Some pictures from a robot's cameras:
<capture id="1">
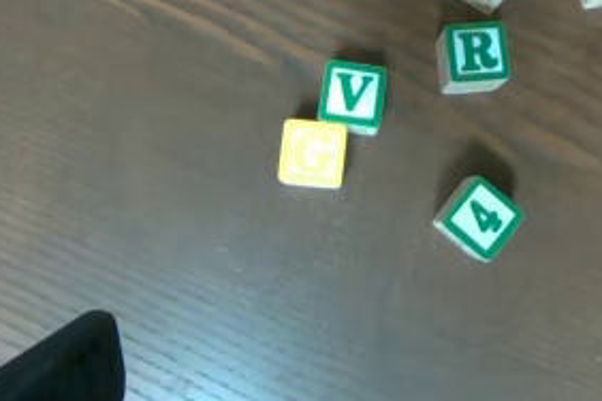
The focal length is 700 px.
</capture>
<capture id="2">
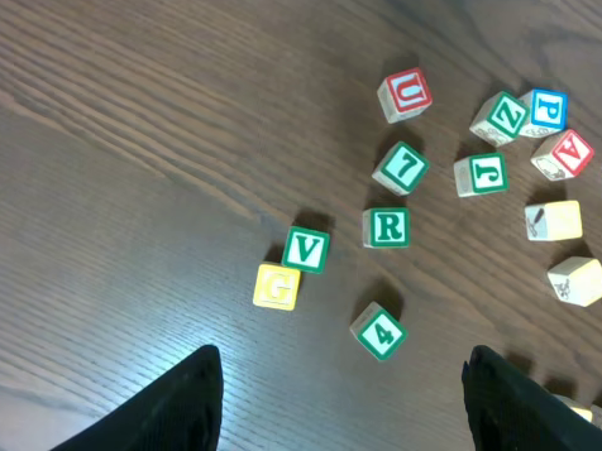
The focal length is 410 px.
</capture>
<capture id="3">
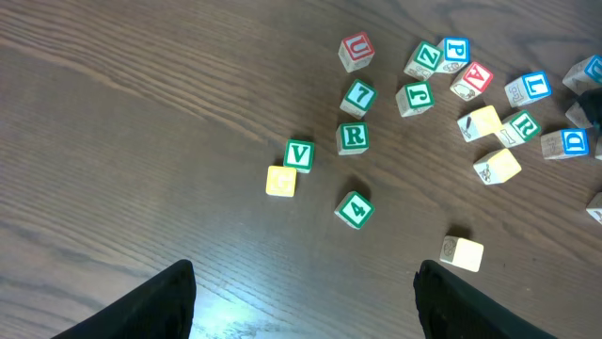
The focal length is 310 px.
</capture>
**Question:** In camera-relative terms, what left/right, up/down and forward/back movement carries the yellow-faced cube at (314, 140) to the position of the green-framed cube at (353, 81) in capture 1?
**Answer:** 1.8 centimeters right, then 2.8 centimeters up, then 0.5 centimeters forward

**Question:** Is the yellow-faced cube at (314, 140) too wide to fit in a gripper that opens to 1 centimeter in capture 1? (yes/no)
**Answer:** yes

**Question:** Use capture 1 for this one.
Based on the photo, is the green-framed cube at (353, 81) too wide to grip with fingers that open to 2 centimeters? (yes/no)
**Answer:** yes

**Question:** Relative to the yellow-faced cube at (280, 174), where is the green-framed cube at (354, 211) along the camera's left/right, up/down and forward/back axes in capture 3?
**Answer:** 7.9 centimeters right, then 3.9 centimeters down, then 0.1 centimeters back

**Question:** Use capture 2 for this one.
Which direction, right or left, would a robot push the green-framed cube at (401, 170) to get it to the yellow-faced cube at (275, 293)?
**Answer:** left

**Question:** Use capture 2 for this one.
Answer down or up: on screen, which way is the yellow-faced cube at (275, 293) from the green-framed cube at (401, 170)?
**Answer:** down

